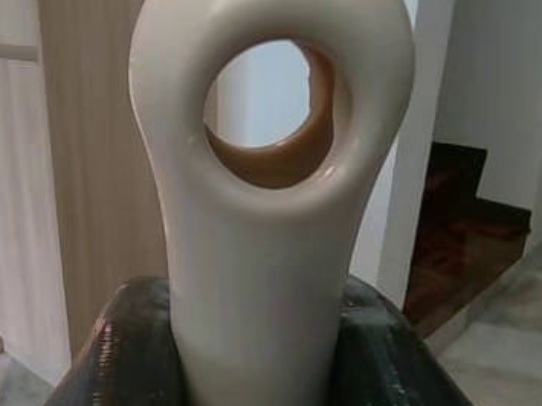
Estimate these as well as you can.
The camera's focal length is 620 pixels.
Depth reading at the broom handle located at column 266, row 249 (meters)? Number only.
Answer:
0.063
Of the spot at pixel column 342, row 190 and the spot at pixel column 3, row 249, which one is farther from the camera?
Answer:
spot at pixel column 3, row 249
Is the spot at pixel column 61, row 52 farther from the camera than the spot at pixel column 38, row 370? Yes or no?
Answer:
no
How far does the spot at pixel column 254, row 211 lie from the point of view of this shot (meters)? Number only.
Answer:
0.062
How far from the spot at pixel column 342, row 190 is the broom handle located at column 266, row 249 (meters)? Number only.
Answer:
0.010
